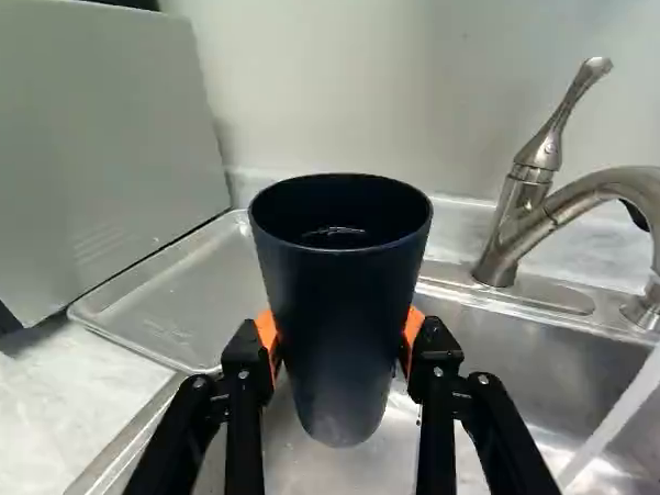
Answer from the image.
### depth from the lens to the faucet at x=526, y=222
28.1 centimetres

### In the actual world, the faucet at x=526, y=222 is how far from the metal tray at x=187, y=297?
42.9 centimetres

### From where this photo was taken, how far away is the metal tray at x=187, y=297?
36.3 centimetres

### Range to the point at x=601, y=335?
30.5 centimetres

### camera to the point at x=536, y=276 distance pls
39.6 centimetres

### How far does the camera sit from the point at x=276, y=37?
42.7 centimetres

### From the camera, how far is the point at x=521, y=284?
35.7 centimetres

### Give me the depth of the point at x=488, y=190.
41.8 centimetres

